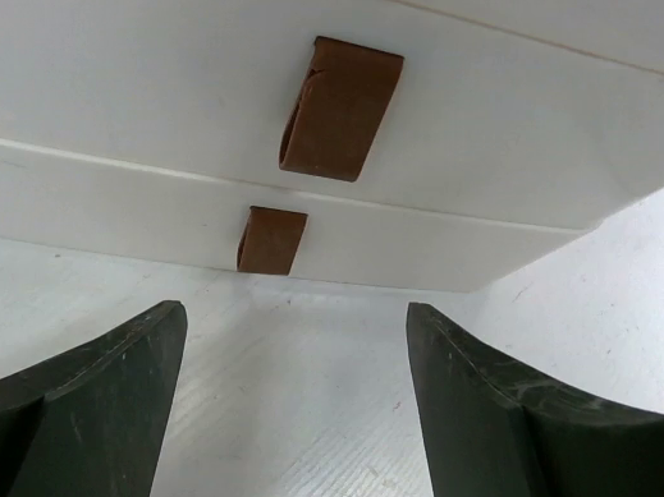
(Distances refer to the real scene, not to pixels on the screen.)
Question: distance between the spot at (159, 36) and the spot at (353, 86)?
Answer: 44 mm

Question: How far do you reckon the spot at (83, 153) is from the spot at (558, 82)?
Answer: 131 mm

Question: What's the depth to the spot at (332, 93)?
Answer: 115 mm

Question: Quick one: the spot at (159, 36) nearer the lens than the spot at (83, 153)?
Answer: Yes

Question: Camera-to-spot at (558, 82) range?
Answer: 123 mm

